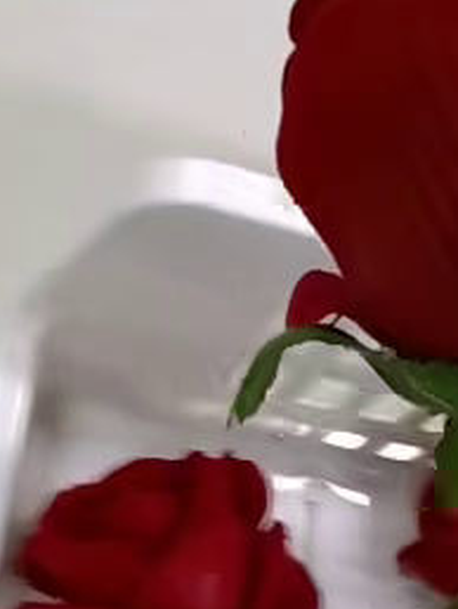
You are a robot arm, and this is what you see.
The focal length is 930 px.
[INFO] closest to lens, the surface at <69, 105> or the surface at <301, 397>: surface at <301, 397>
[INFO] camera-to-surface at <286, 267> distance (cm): 26.7
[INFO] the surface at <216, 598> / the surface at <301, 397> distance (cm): 9.9
